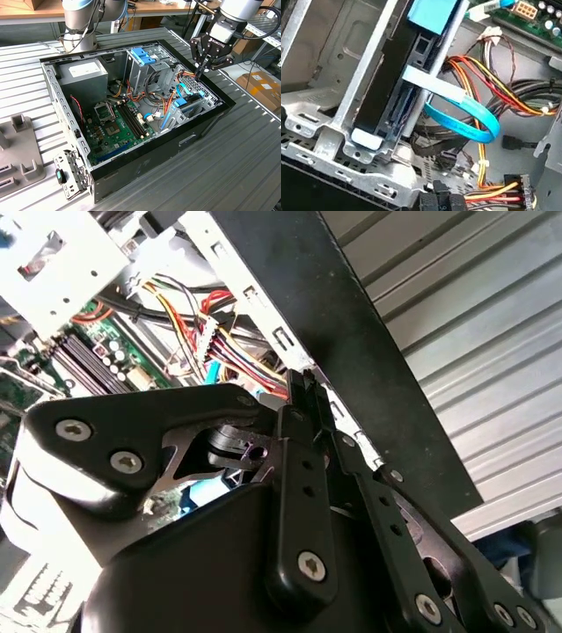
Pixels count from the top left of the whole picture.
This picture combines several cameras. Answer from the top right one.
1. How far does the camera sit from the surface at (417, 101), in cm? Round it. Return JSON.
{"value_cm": 20}
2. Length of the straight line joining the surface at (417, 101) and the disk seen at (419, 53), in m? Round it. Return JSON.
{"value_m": 0.03}
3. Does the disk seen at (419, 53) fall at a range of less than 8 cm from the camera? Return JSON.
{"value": false}
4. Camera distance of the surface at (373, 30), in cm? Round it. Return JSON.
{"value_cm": 34}
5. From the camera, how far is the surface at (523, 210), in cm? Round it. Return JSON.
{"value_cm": 18}
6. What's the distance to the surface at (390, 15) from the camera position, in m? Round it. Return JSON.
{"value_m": 0.19}
